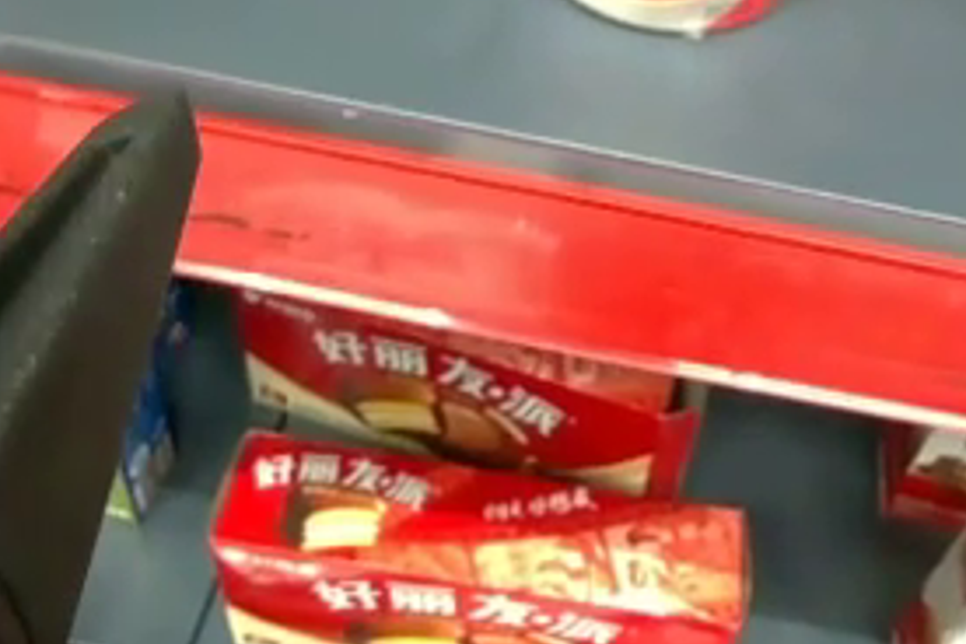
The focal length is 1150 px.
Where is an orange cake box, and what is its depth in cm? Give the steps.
Position in the image: (414, 565)
Endpoints: (213, 533), (742, 618)
Size in the image = sqrt((742 - 213)^2 + (618 - 533)^2) = 536 px
Actual size ≈ 25.2 cm
Distance from the camera = focal length * actual size / size in the image = 1150 * 25.2 / 536 = 54.1 cm
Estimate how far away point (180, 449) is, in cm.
67.7
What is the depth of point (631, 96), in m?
0.281
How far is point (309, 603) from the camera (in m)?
0.567
